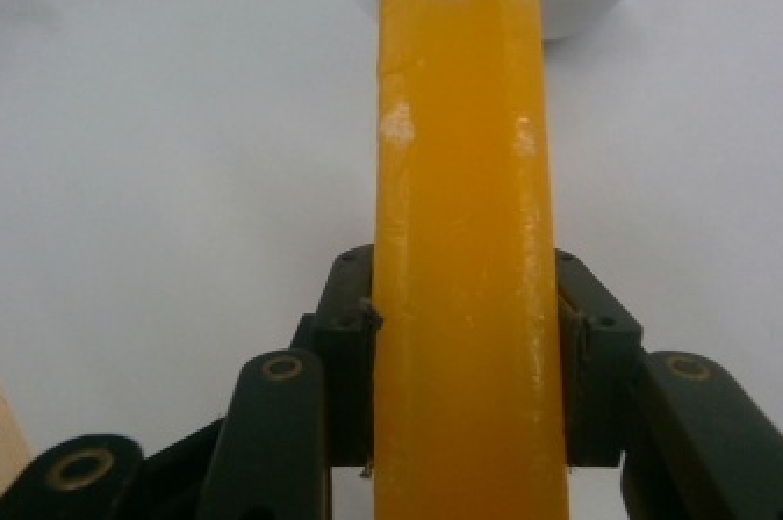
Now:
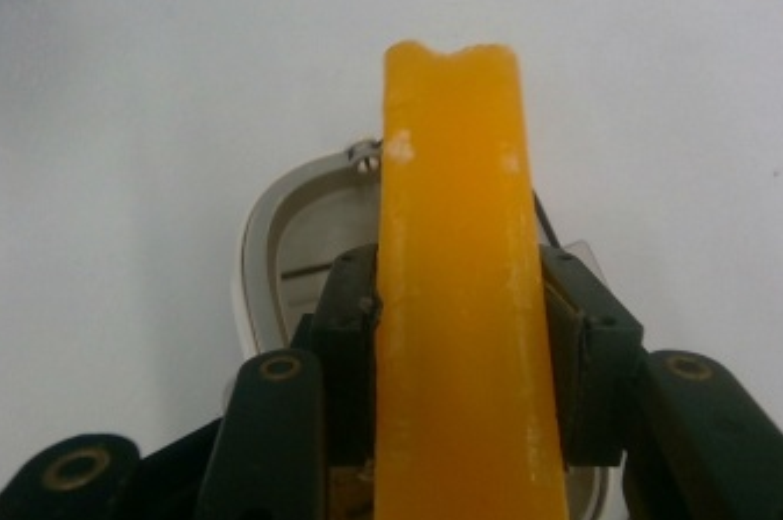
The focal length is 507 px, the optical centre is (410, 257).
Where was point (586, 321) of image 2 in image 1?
on the gripper
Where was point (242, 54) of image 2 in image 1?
out of view
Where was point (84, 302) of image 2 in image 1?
[251, 25]
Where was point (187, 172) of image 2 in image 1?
out of view
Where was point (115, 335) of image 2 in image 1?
[284, 34]
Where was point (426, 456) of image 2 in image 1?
moved
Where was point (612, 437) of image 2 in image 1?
on the gripper
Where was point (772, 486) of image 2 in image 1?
on the gripper
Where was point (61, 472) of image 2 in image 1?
on the gripper
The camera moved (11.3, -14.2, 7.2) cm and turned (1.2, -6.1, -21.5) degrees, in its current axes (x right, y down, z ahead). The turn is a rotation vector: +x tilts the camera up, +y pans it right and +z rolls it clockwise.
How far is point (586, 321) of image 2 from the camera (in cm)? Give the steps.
In image 1: it moves with the camera, so can't triangulate
Depth ≈ 7.5 cm
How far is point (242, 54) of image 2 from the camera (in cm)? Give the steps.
In image 1: out of view, so can't triangulate
Depth ≈ 21.6 cm
